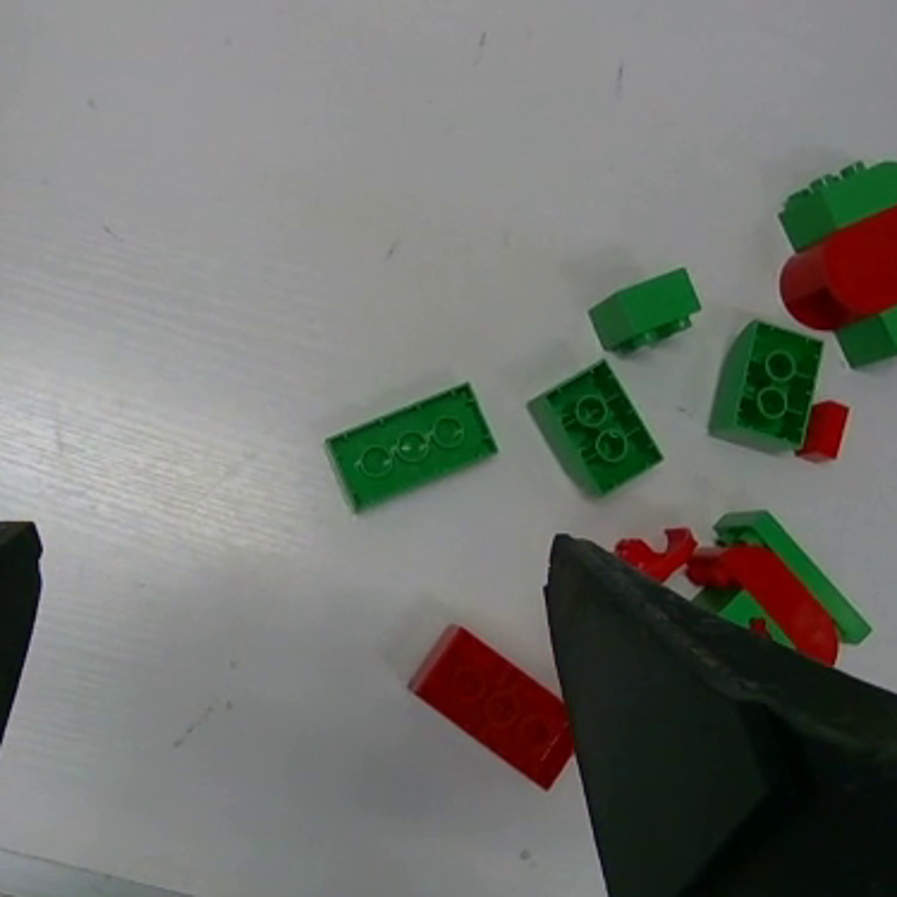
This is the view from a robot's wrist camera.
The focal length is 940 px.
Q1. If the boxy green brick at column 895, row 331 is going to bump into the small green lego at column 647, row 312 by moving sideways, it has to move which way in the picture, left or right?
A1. Left.

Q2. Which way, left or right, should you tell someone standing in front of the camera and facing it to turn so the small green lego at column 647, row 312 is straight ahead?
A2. Left.

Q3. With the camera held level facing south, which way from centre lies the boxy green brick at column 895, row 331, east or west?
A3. West.

